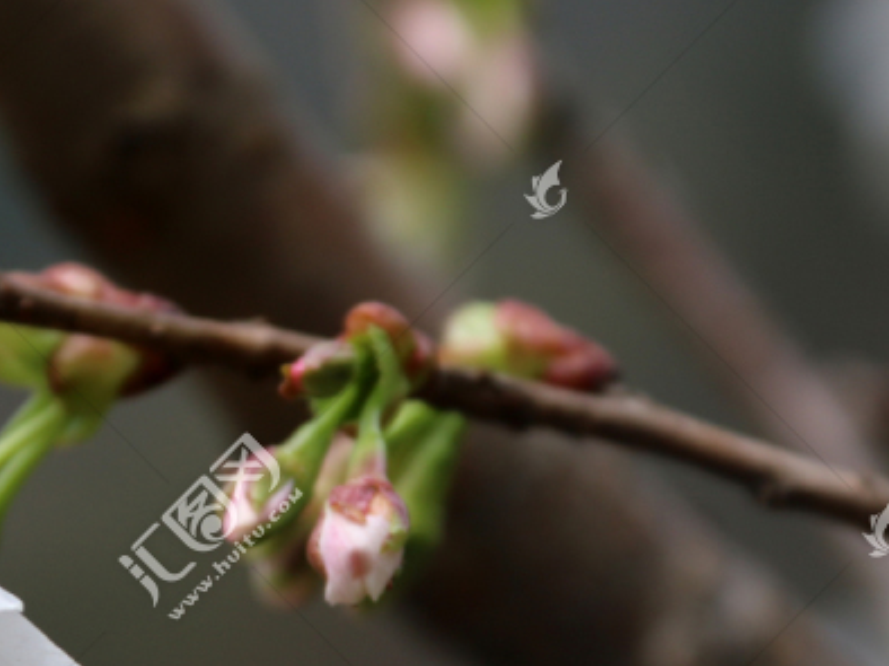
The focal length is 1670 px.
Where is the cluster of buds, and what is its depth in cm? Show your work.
Pixel: (355, 463)
Opposite edges: (323, 599), (395, 310)
Size in pixels = sqrt((395 - 323)^2 + (599 - 310)^2) = 298 px
Physical size: about 1.6 cm
Distance = focal length * physical size / size in pixels = 1670 * 1.6 / 298 = 9.0 cm
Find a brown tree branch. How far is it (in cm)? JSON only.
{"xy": [495, 405], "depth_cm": 9.7}
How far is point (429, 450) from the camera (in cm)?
10.3
